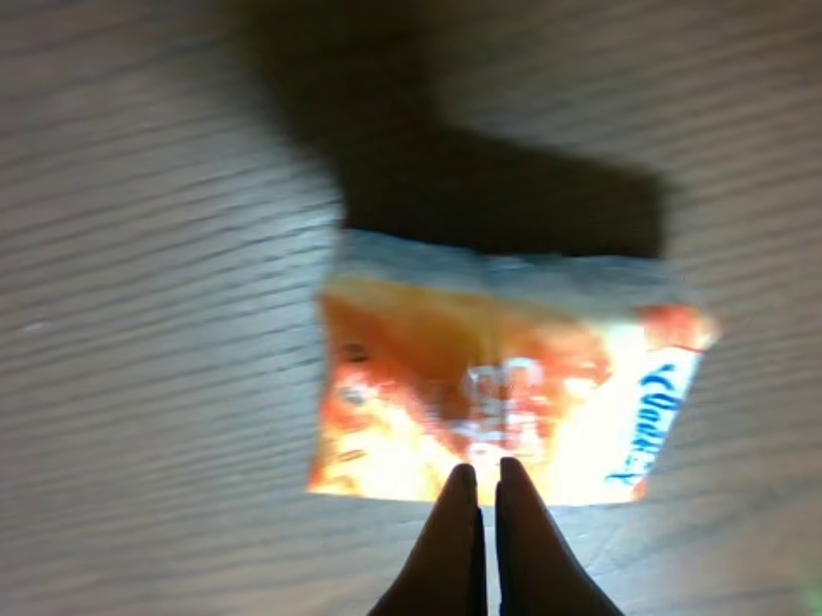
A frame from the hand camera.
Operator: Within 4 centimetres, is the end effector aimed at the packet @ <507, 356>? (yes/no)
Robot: yes
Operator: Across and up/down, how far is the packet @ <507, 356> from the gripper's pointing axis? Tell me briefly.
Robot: Go 0.006 metres right and 0.023 metres up.
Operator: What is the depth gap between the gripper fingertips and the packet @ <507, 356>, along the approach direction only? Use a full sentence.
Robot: Ignoring sideways offset, the packet @ <507, 356> is ahead of the fingertips along the approach axis by 0.012 metres.
